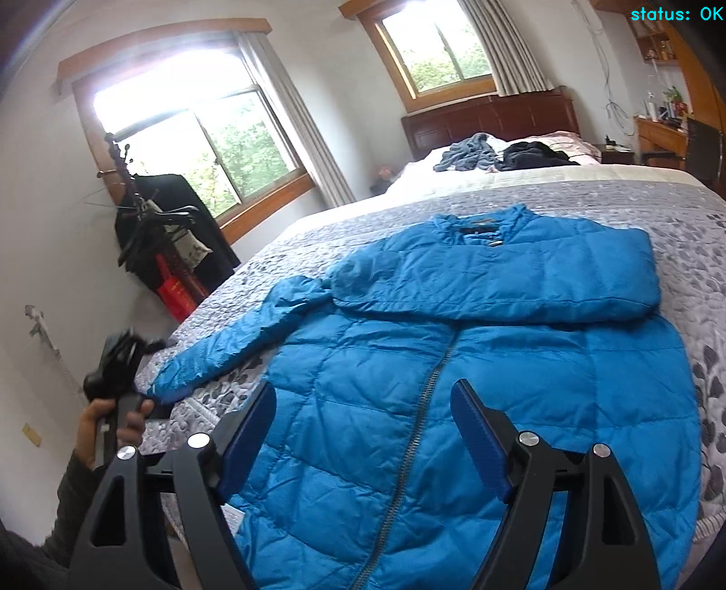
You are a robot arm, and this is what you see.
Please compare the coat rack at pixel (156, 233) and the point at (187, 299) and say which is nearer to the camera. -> coat rack at pixel (156, 233)
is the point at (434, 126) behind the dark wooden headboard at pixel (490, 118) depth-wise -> yes
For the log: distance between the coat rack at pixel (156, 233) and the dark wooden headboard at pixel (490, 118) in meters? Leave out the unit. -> 2.94
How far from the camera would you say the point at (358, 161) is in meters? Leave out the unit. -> 2.83
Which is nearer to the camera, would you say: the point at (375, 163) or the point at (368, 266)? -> point at (368, 266)
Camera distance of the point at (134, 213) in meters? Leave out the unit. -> 0.94
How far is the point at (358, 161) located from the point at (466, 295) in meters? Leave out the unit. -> 3.03
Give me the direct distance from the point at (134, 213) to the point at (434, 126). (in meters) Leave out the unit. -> 2.82
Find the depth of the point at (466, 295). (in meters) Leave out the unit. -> 0.29
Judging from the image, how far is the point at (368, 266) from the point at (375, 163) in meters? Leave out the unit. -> 3.21
